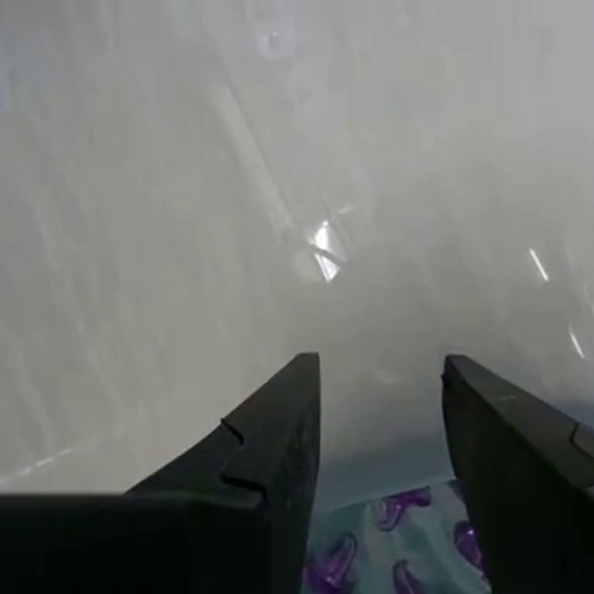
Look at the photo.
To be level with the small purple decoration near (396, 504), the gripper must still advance 7 cm.
